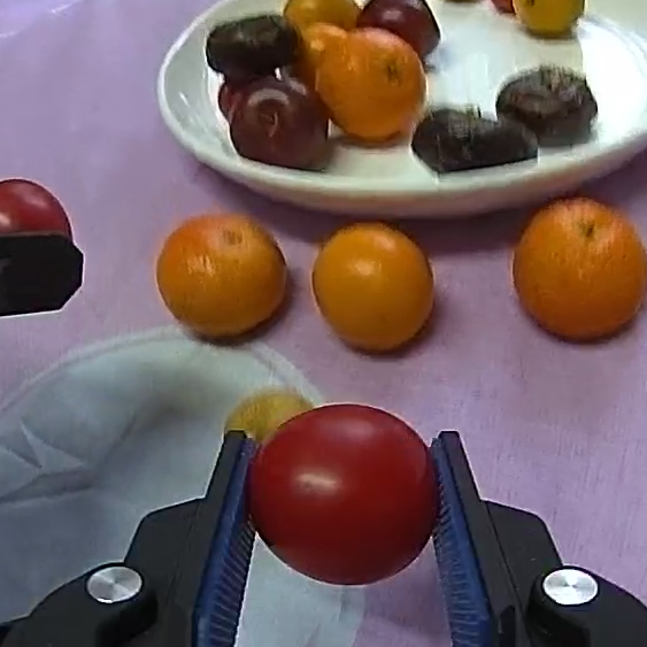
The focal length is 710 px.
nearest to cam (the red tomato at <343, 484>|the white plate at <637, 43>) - the red tomato
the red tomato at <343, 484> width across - 2.9 cm
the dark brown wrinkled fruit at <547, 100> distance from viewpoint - 26.6 cm
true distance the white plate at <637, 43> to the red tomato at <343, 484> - 29.5 cm
